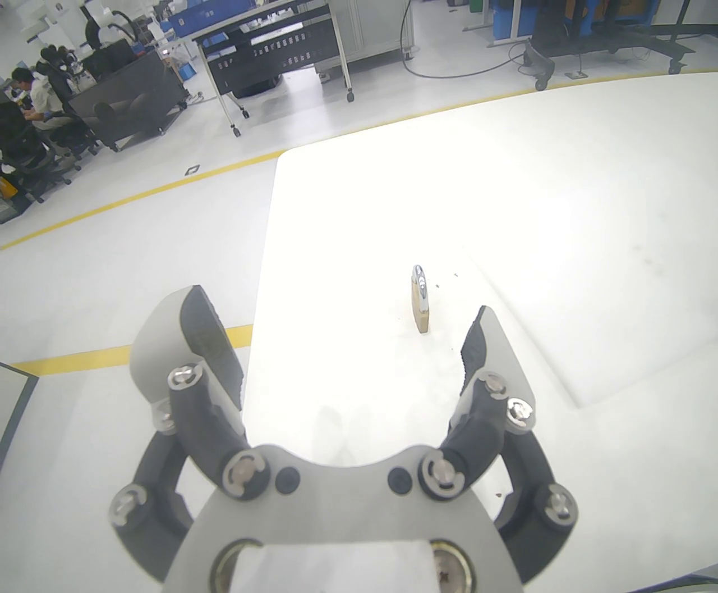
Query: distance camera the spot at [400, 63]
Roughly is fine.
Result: 7 ft
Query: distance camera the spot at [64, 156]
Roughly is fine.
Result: 9 ft
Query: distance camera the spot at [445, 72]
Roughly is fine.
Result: 7 ft
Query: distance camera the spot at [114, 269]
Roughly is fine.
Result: 5 ft
